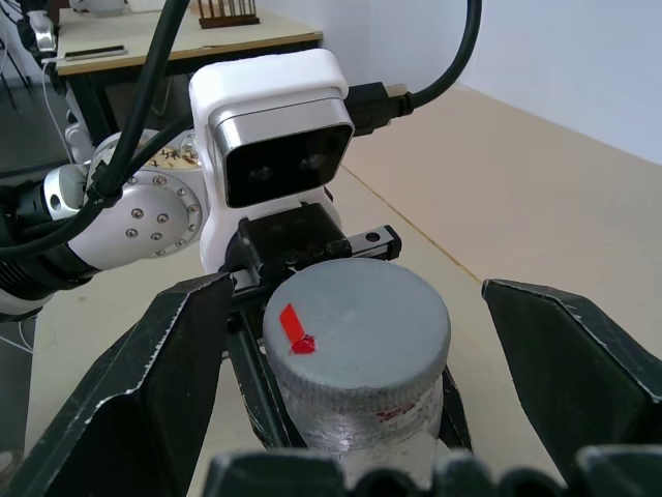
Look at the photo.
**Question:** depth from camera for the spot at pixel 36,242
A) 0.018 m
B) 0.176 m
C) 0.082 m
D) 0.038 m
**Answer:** B

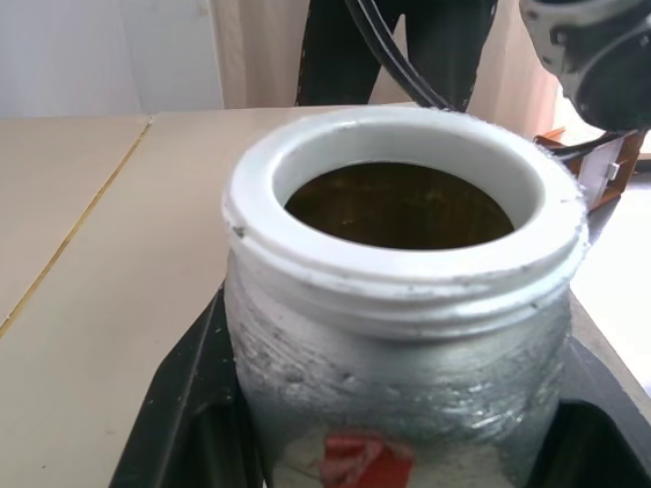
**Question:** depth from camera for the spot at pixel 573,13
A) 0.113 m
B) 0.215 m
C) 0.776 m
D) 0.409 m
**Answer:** B

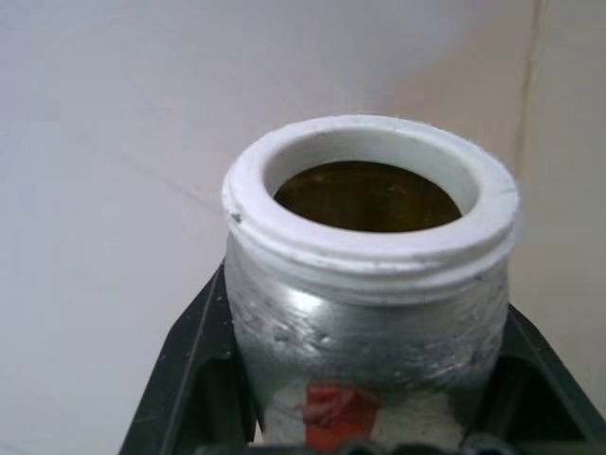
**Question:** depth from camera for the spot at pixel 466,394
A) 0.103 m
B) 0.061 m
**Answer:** B

